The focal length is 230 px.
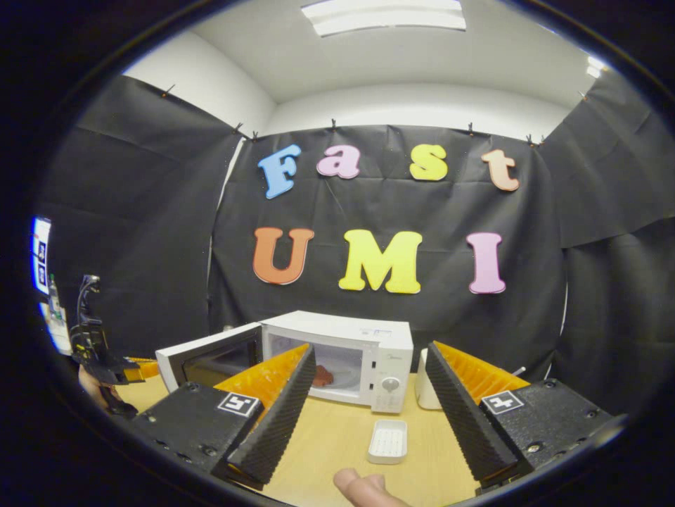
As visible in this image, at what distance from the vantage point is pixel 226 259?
115.2 centimetres

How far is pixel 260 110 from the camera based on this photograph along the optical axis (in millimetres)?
1908

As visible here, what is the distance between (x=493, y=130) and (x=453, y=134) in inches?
12.68

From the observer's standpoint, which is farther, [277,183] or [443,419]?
[277,183]

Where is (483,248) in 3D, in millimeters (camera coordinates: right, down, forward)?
(665, -31, 884)

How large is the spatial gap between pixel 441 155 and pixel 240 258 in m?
1.259

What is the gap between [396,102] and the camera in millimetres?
1395

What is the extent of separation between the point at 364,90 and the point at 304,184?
141.3 cm

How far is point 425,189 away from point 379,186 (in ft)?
0.781

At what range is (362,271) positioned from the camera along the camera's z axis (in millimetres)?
1033

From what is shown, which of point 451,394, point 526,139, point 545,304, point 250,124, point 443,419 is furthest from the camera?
point 250,124

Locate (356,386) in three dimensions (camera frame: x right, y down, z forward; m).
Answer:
(0.044, 0.446, 0.566)

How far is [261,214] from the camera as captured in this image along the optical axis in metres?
1.199

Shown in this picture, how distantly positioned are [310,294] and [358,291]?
0.227 meters

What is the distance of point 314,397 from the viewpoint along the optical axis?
54.6cm

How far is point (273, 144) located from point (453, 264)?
53.53 inches

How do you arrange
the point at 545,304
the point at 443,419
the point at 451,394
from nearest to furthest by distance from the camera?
the point at 451,394 < the point at 443,419 < the point at 545,304

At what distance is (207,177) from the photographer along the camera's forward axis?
1101 millimetres

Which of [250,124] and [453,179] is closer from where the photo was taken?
[453,179]

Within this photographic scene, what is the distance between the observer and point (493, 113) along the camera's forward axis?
1.089 meters

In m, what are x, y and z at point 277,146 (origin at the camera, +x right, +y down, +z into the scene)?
(-0.413, -0.795, 1.305)

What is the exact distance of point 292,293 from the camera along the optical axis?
1066 millimetres
